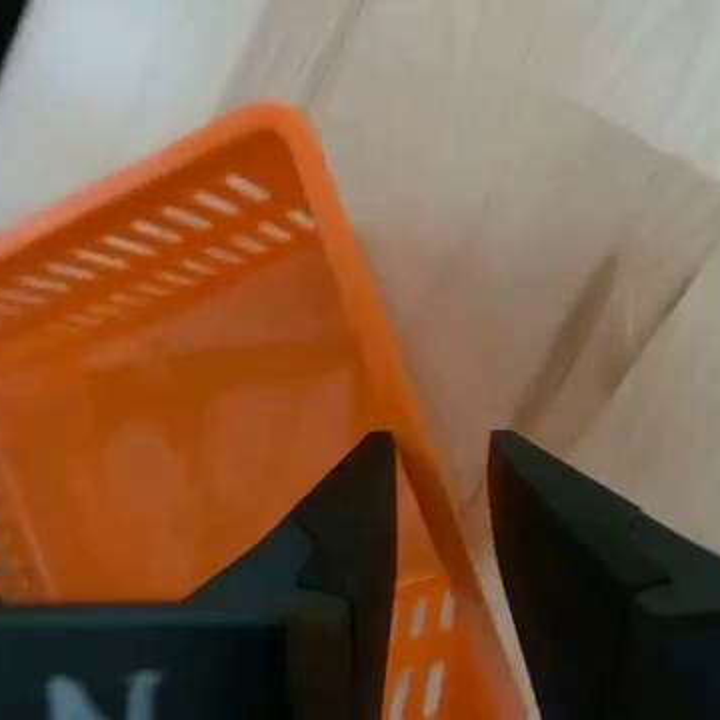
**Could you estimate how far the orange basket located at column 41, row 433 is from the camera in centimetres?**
18.7 centimeters

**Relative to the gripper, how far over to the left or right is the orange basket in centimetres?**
11.1 centimeters to the left

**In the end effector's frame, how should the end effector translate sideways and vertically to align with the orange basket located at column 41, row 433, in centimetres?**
11.1 centimeters to the left, then 3.0 centimeters down

